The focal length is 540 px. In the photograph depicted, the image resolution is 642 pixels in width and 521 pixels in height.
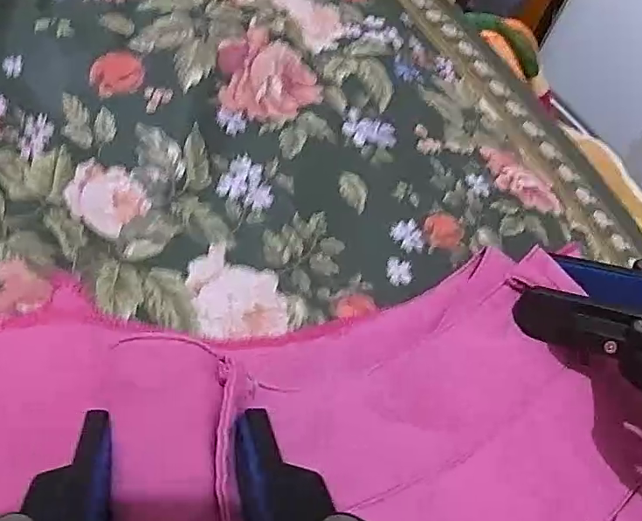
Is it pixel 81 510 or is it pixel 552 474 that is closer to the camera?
pixel 81 510

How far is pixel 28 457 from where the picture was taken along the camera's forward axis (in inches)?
4.44

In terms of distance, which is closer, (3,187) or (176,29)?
(3,187)

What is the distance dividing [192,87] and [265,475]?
0.195m

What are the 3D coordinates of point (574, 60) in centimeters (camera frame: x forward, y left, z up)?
(122.1, -68.8, 50.8)

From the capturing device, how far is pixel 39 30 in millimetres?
220

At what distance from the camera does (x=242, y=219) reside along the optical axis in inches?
8.61

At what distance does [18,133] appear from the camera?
19.3 centimetres

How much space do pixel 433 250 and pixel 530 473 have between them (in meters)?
0.107

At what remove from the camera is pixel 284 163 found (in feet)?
0.779

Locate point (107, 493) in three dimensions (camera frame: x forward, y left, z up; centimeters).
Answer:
(9.5, 4.1, -4.7)

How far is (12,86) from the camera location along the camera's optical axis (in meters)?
0.203

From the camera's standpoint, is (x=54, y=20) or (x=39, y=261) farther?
(x=54, y=20)

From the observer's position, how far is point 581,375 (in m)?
0.187

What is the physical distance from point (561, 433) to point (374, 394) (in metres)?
0.074

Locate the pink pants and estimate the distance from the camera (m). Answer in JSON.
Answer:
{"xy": [350, 411], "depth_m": 0.159}

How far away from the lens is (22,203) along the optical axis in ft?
0.581

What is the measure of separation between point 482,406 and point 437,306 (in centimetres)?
4.2
